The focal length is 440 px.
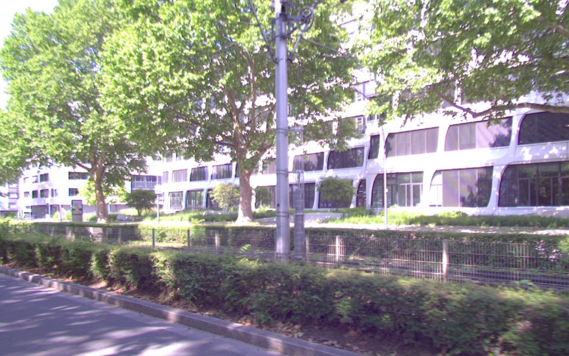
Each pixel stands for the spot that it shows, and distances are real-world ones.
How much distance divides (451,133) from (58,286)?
1277 inches

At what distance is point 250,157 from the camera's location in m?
35.0

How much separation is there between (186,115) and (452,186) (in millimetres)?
21806

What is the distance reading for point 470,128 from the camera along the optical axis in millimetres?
34474

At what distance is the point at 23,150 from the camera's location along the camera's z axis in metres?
46.1

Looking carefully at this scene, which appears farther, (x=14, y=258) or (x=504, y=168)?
(x=504, y=168)

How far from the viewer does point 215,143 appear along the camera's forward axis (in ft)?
121

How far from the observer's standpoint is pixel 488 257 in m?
10.4

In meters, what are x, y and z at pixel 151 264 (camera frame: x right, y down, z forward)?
(-2.30, 1.48, 7.82)

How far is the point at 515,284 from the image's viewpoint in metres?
7.88

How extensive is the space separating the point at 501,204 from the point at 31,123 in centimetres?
4338

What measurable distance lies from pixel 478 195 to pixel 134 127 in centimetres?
2884

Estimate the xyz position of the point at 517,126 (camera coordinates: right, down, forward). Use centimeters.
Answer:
(1701, -365, 3174)

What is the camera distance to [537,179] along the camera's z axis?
101 ft

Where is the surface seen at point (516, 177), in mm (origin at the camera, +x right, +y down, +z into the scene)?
(17160, -82, 31843)

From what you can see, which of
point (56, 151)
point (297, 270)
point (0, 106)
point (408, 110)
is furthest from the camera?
point (0, 106)

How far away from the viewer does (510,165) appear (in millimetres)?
32142

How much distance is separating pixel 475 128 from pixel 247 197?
1868 centimetres

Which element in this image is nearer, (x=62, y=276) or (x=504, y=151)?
(x=62, y=276)

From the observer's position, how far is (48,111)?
156 ft

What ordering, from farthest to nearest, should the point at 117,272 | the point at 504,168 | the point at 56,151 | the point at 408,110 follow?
1. the point at 56,151
2. the point at 504,168
3. the point at 408,110
4. the point at 117,272

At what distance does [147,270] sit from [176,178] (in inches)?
2725

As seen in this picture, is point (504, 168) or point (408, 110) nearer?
point (408, 110)
